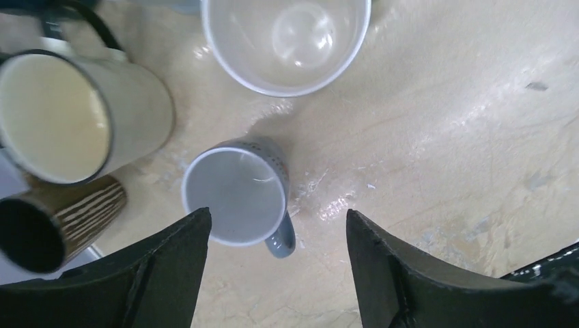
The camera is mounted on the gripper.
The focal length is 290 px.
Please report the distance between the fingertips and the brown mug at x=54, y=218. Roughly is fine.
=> 18 cm
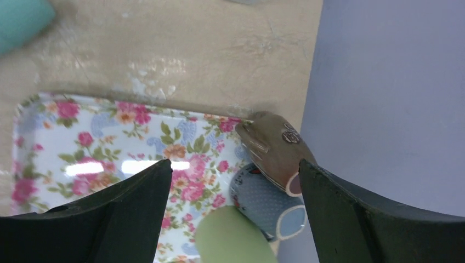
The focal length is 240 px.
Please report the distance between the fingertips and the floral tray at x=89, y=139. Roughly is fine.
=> 16 cm
